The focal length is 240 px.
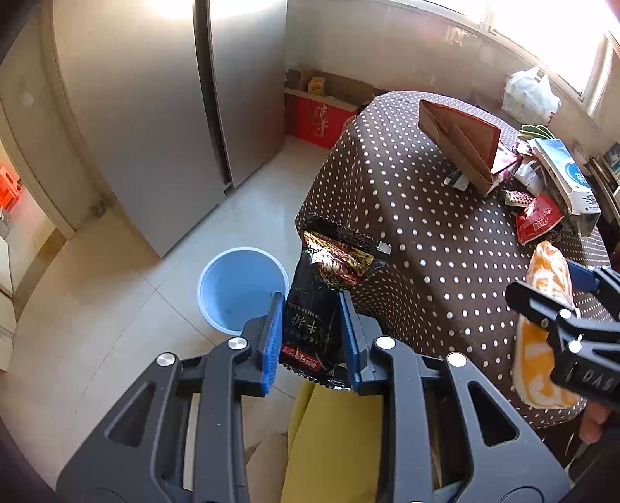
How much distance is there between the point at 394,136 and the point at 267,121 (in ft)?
3.422

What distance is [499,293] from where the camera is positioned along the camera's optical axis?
0.455ft

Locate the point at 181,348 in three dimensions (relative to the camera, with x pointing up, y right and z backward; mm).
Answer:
(-410, -495, -739)

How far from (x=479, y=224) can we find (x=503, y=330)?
98 millimetres

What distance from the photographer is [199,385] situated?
2.39 inches

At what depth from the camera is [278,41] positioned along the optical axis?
0.802 meters

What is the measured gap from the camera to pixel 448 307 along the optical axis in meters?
0.134

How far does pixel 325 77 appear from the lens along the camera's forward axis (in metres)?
1.236

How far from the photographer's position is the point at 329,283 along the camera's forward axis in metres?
0.137

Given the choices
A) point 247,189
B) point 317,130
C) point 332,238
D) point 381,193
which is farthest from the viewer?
point 317,130

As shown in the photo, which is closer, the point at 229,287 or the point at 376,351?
the point at 376,351

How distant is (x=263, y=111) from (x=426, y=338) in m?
1.173

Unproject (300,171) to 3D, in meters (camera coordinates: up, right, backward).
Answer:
(0.393, -0.064, -1.316)

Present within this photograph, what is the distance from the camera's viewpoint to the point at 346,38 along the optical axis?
100.2cm

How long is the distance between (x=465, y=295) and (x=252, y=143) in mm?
1161

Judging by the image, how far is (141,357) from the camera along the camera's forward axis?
68.5cm

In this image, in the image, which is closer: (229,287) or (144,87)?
(144,87)
